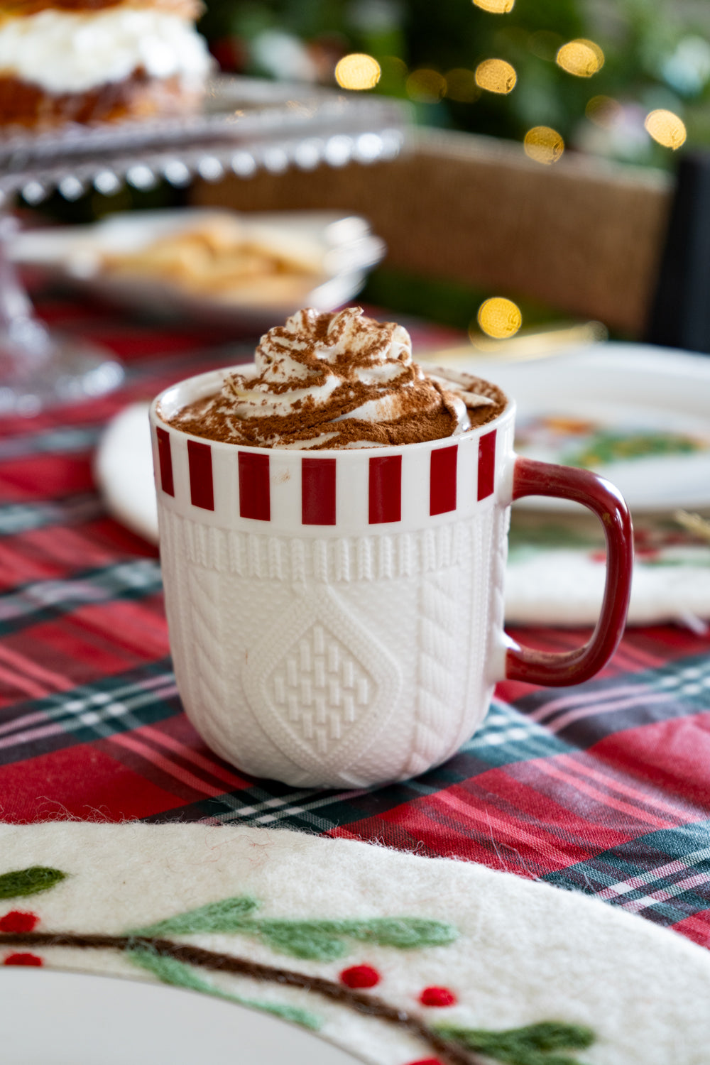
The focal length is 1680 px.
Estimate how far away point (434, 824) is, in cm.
43.3
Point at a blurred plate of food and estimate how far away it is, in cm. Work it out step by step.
Pixel: (211, 262)
Edges: (10, 253), (377, 262)
Span in the image = sqrt((377 - 10)^2 + (262 - 253)^2) = 367 px
True span ≈ 20.5 cm
Depth = focal length * true span / span in the image = 1680 * 20.5 / 367 = 93.8 cm
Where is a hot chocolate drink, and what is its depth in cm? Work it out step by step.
Pixel: (340, 390)
Edges: (170, 419), (499, 390)
Span in the image = sqrt((499 - 170)^2 + (419 - 390)^2) = 330 px
True span ≈ 8.5 cm
Depth = focal length * true span / span in the image = 1680 * 8.5 / 330 = 43.3 cm
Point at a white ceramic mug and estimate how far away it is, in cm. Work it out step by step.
Pixel: (354, 593)
Edges: (167, 598), (627, 589)
Span in the image = sqrt((627 - 167)^2 + (598 - 589)^2) = 460 px
True span ≈ 11.8 cm
Depth = focal length * true span / span in the image = 1680 * 11.8 / 460 = 43.1 cm
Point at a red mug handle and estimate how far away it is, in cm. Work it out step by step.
Pixel: (614, 583)
Edges: (574, 683), (584, 470)
Span in the image = sqrt((584 - 574)^2 + (683 - 470)^2) = 213 px
True span ≈ 5.6 cm
Depth = focal length * true span / span in the image = 1680 * 5.6 / 213 = 44.2 cm
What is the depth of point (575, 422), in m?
0.683
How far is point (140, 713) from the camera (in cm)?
49.4
